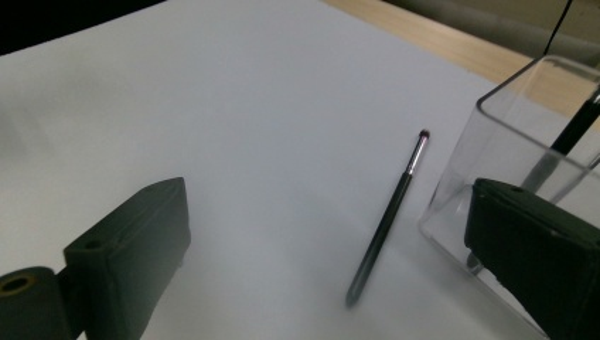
1. Find the depth of the thin dark pen at (388, 221). I need it in inches. Reply in plain English.
The camera's distance to the thin dark pen at (388, 221) comes out to 7.9 inches.
2. how far the surface at (590, 143) from the thin dark pen at (388, 221)
I need it in inches. Reply in plain English.
The surface at (590, 143) and the thin dark pen at (388, 221) are 4.2 inches apart.
3. how far away is the surface at (276, 223) from the surface at (385, 180)
I need it in inches. Reply in plain English.
The distance from the surface at (385, 180) to the surface at (276, 223) is 3.4 inches.
4. The surface at (583, 77) to the surface at (398, 220), how far in inches? Reply in plain English.
The surface at (583, 77) and the surface at (398, 220) sit about 4.7 inches from each other.
5. The surface at (583, 77) or the surface at (276, 223), which one's closer? Reply in plain English.
Out of the surface at (276, 223) and the surface at (583, 77), closest to the camera is the surface at (583, 77).
